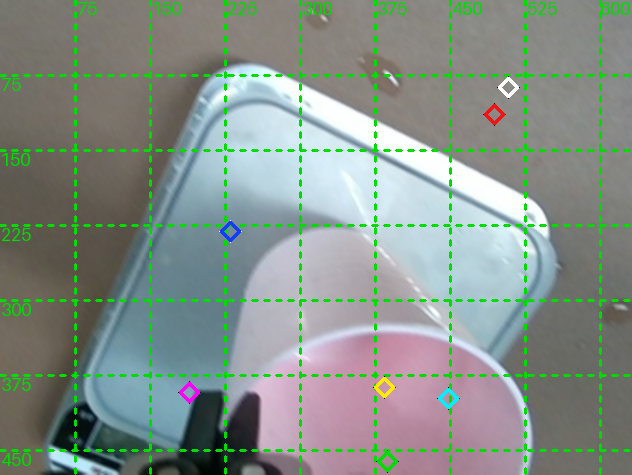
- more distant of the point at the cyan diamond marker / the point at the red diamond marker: point at the red diamond marker
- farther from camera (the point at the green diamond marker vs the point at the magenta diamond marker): point at the magenta diamond marker
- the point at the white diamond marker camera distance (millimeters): 240
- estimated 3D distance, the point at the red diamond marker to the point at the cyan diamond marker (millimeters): 114
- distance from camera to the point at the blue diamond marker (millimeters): 217
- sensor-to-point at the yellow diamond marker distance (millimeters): 220
